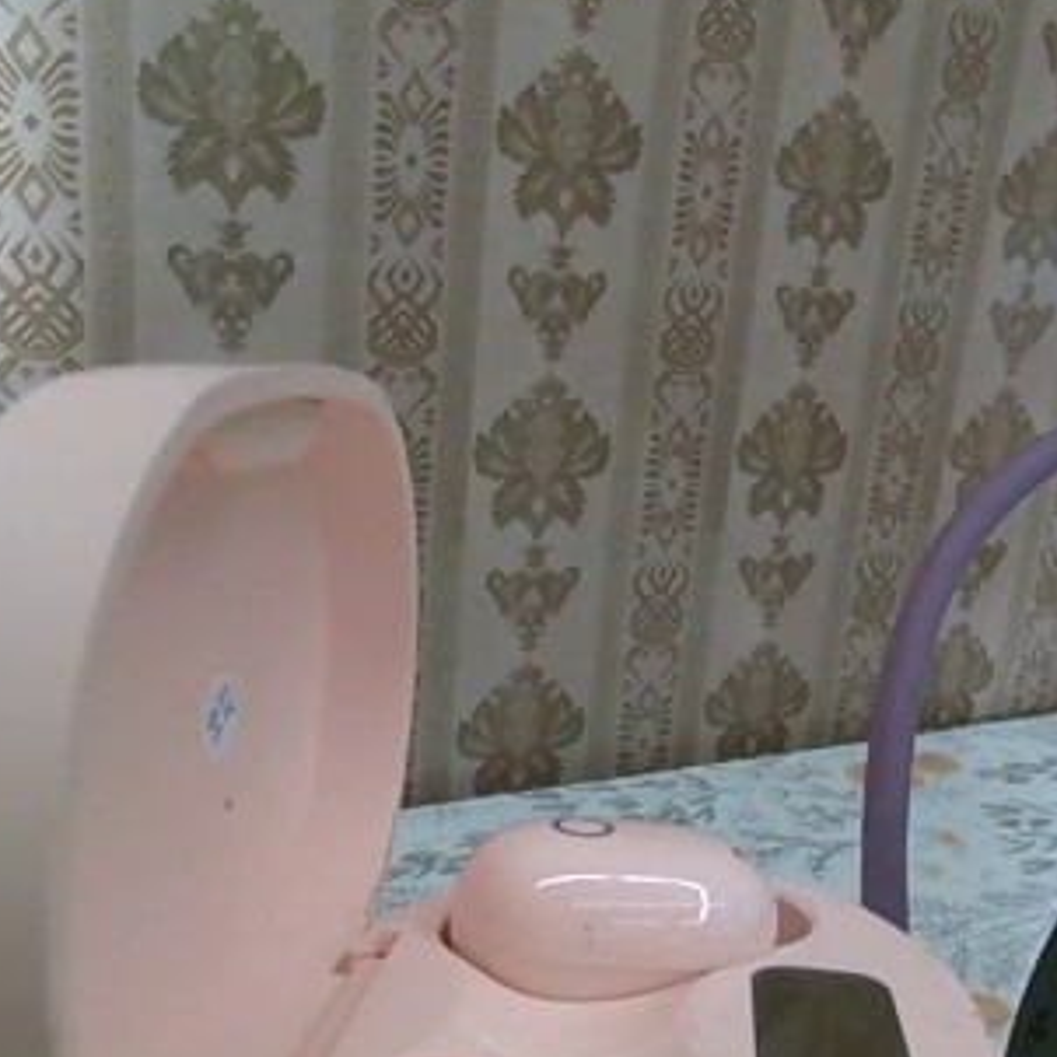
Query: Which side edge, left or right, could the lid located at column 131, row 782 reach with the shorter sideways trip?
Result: left
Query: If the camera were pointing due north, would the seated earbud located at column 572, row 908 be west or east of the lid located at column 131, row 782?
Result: east
